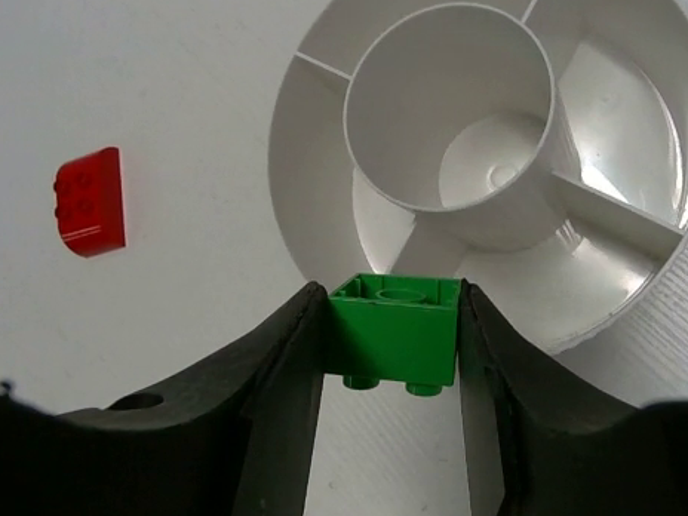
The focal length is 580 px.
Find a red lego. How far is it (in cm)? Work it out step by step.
Position in the image: (89, 220)
Edge pixels: (85, 156), (92, 255)
Size in the image = sqrt((92 - 85)^2 + (255 - 156)^2) = 99 px
Actual size ≈ 6.0 cm
Distance from the camera = focal length * actual size / size in the image = 580 * 6.0 / 99 = 35.2 cm
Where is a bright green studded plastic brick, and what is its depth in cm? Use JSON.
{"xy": [393, 321], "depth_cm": 13.4}
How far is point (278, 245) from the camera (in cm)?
31.3
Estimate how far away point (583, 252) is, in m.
0.237
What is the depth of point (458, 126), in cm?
25.1
